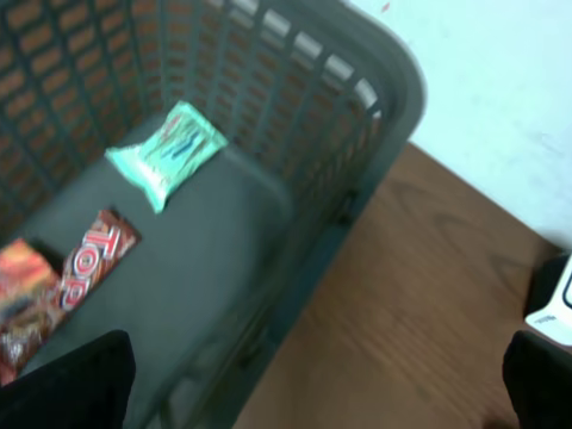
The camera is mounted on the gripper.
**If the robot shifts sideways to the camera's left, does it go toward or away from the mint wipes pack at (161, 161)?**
toward

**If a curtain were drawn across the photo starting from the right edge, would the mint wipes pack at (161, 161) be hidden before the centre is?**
no

